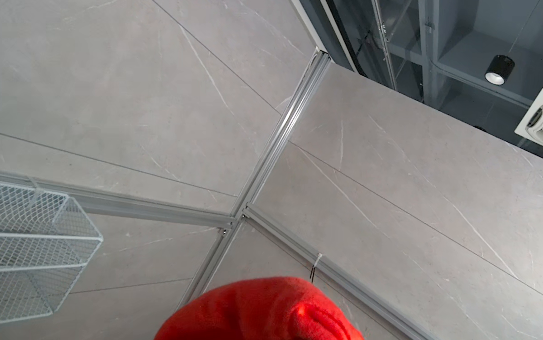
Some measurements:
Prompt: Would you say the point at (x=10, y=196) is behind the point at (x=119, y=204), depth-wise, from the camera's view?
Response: Nope

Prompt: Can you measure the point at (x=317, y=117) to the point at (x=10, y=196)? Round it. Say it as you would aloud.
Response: Twenty-five inches

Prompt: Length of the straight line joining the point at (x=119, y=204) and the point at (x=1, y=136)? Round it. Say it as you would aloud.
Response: Seven inches

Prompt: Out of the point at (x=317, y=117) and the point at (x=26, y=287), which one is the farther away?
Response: The point at (x=317, y=117)

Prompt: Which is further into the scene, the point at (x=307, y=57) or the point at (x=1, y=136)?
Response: The point at (x=307, y=57)

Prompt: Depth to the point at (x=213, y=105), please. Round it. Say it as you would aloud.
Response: Twenty-eight inches

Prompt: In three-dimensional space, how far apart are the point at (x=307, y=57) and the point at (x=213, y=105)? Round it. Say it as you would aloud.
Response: Thirteen inches

